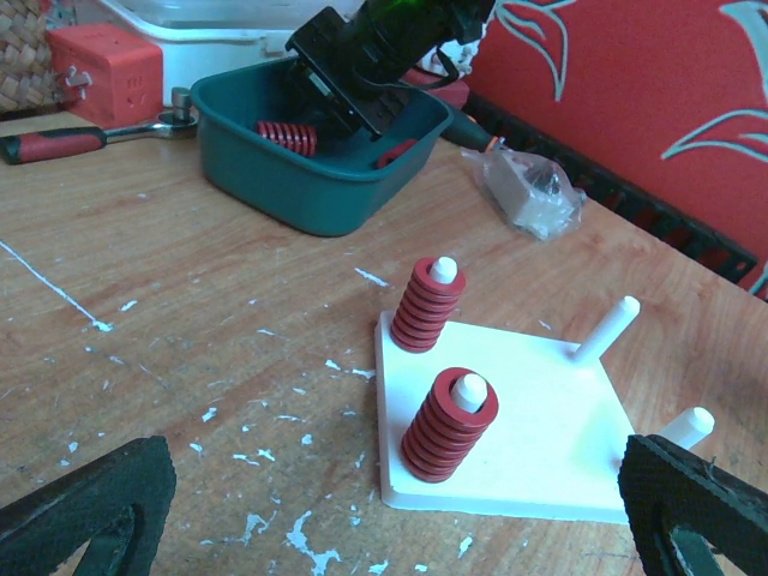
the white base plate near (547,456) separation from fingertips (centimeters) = 18.6
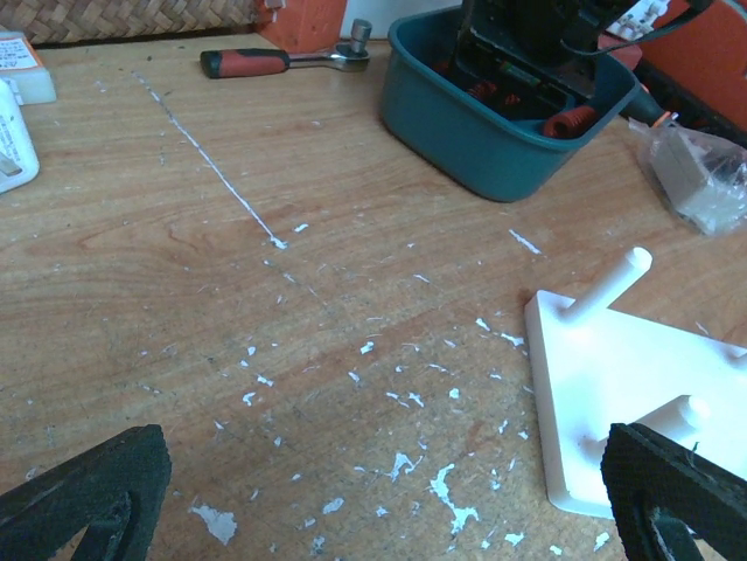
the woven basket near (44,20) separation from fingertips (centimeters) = 34.1
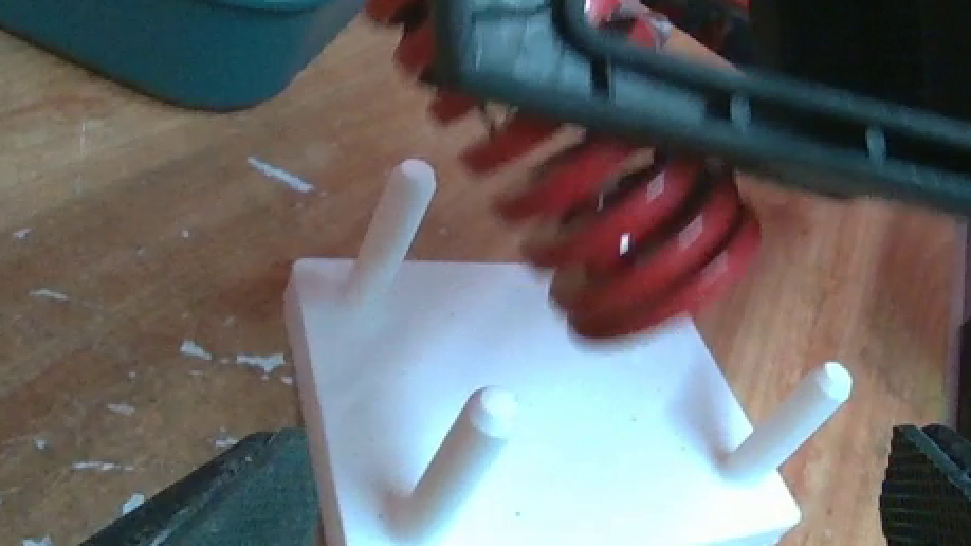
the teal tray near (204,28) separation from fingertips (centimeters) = 25.9
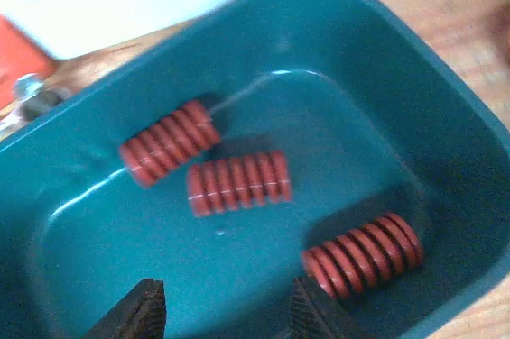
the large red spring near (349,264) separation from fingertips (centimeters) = 9.2
